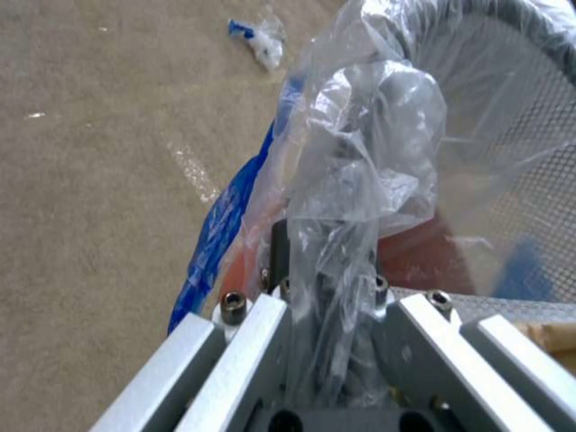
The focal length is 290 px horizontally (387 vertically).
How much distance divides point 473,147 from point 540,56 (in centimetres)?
5.2

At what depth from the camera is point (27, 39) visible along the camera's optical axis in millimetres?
533

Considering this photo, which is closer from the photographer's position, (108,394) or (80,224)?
(108,394)

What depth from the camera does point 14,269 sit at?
1.146 feet

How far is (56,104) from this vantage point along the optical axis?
19.29 inches

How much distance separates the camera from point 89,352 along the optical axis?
342 mm

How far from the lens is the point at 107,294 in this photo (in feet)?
1.25

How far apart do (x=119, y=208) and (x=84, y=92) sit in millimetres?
213

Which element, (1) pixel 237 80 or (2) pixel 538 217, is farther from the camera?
(1) pixel 237 80

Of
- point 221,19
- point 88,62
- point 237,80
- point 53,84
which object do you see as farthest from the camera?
point 221,19

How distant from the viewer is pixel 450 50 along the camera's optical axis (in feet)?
0.46

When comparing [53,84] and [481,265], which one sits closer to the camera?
[481,265]

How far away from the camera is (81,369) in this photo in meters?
0.33

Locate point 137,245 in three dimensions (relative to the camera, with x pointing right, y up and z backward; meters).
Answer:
(-0.226, -0.034, -0.433)

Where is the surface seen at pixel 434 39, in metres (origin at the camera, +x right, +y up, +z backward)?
(0.066, 0.060, -0.132)

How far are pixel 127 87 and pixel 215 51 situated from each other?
11.37 inches

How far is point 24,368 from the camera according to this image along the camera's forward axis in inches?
12.21

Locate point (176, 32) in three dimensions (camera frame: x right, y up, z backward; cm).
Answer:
(-29.7, 36.4, -76.6)

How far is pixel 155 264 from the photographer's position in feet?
1.41

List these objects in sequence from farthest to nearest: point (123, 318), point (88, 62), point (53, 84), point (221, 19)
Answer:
point (221, 19) → point (88, 62) → point (53, 84) → point (123, 318)

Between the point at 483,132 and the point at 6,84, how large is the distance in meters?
0.66

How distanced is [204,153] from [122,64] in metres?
0.23

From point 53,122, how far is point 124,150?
0.352ft
